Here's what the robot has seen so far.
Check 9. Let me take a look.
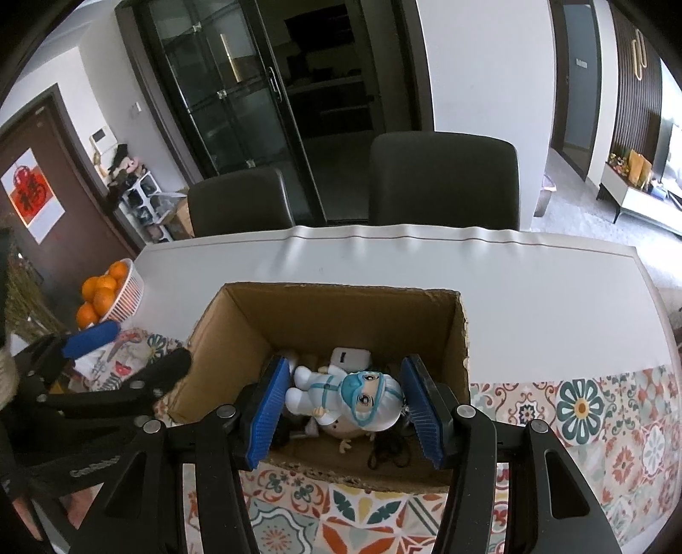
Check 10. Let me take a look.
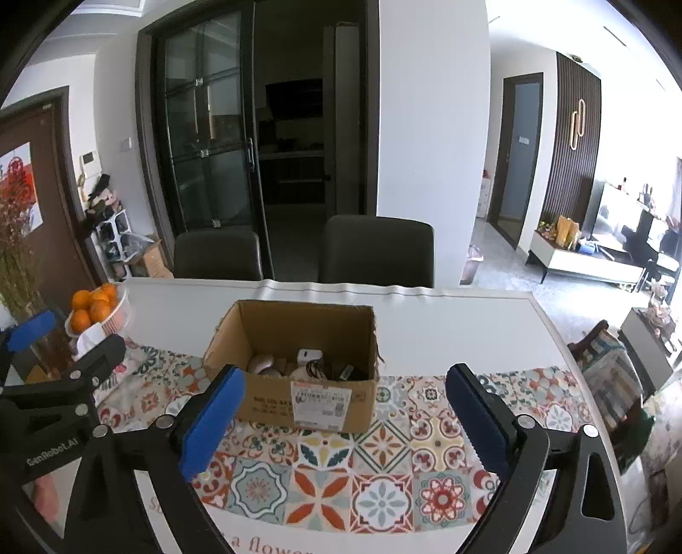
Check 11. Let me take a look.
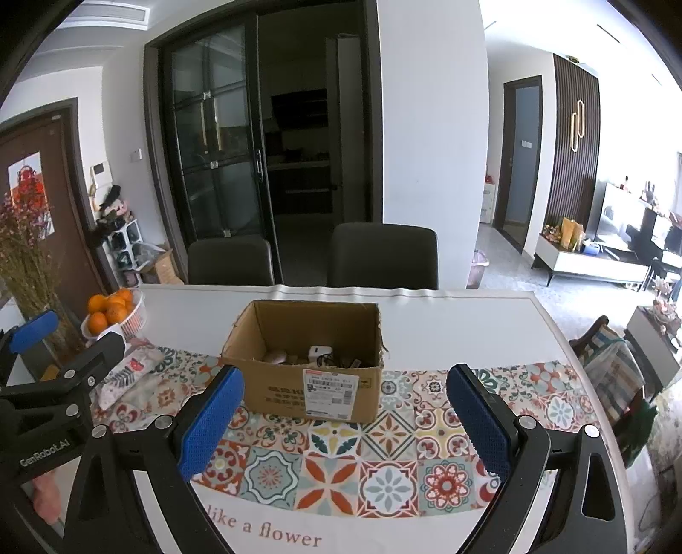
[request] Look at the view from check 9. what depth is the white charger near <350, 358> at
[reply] Approximately 0.288 metres
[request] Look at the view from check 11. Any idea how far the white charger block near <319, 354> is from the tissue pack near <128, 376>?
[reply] Approximately 0.465 metres
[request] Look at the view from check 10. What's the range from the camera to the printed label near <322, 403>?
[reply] Approximately 0.326 metres
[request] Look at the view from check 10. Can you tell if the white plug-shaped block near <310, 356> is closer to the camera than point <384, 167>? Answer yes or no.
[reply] Yes
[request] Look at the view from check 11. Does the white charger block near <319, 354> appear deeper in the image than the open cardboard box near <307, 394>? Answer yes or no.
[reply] Yes
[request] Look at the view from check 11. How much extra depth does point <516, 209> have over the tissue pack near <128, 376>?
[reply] Approximately 2.595 metres
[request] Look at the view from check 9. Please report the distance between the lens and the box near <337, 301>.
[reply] Approximately 0.233 metres
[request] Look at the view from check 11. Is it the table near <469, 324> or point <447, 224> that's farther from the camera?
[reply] Point <447, 224>
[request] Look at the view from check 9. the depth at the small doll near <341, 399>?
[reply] Approximately 0.099 metres
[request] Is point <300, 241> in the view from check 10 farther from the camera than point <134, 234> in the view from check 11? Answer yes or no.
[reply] Yes
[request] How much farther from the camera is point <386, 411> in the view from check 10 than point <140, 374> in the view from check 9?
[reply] 0.323 metres
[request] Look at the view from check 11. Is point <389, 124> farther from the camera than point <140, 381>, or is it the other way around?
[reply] Point <389, 124>
